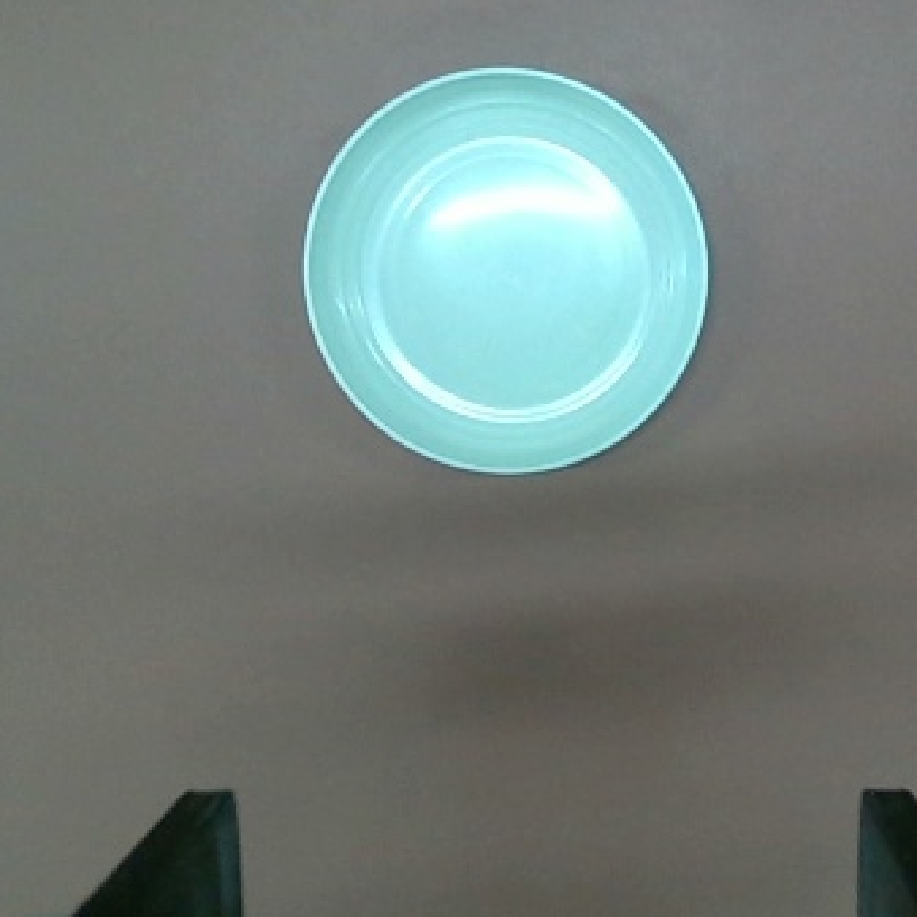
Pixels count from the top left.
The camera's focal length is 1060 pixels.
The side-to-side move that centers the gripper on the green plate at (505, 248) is 4.7 centimeters to the left.
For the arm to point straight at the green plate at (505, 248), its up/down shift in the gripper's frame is 11.4 centimeters up.
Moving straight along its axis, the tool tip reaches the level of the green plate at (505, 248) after 37.9 centimeters.
